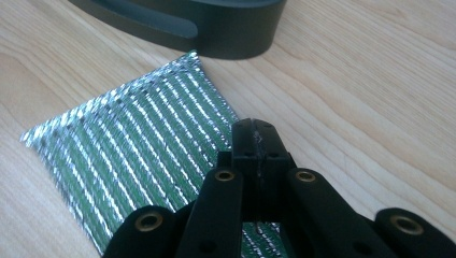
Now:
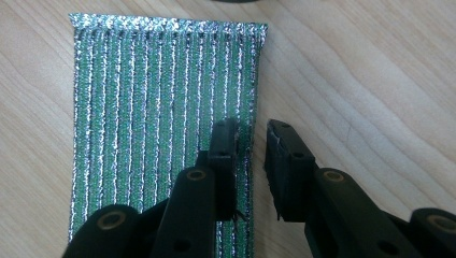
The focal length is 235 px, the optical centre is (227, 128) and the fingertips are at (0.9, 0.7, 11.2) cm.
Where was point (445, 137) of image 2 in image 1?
[423, 159]
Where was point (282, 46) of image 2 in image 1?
[274, 91]
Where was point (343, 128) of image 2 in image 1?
[339, 156]
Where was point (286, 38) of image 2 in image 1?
[276, 85]
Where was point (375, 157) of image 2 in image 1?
[371, 180]
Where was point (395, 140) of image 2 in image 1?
[385, 164]
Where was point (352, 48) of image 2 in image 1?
[329, 92]
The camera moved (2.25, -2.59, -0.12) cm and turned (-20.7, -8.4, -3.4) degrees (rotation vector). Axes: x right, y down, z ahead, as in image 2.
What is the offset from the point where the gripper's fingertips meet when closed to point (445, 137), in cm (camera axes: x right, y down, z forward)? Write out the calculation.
In image 1: (423, 159)
Lens distortion: small
Corrected for the turn = (423, 159) rotated by (20.7, 8.4, 3.4) degrees = (492, 86)
Shift in y = 86 − 137 = -51 px
Pixels from centre = 86 − 128 = -42 px
Depth = (focal length × move down − pixels from centre × move ahead) / shift = (235 × (-2.59) − (-42) × (-0.12)) / (-51) = (-608.65 − 5.04) / (-51) = -613.69 / (-51) = 12.0 cm
Right of the camera ≈ 11.3 cm
Down from the camera ≈ 0.4 cm
Offset = (right, down, depth) − fingertips = (11.3, 0.4, 12.0) − (0.9, 0.7, 11.2) = (10.4, -0.3, 0.8) cm
If I closed now, would that point be between the fingertips? no
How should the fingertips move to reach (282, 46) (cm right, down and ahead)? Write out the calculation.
In image 1: (274, 91)
Lens distortion: small
Corrected for the turn = (274, 91) rotated by (20.7, 8.4, 3.4) degrees = (326, -5)
Shift in y = -5 − 46 = -51 px
Pixels from centre = -5 − 128 = -133 px
Depth = (focal length × move down − pixels from centre × move ahead) / shift = (235 × (-2.59) − (-133) × (-0.12)) / (-51) = (-608.65 − 15.96) / (-51) = -624.61 / (-51) = 12.2 cm
Right of the camera = (x − centre x) × depth / focal length = (282 − 227) × 12.2 / 235 = 2.9 cm
Down from the camera = (y − centre y) × depth / focal length = (46 − 128) × 12.2 / 235 = -4.3 cm
Offset = (right, down, depth) − fingertips = (2.9, -4.3, 12.2) − (0.9, 0.7, 11.2) = (2.0, -5.0, 1.0) cm
If I closed now, would that point be between the fingertips? no
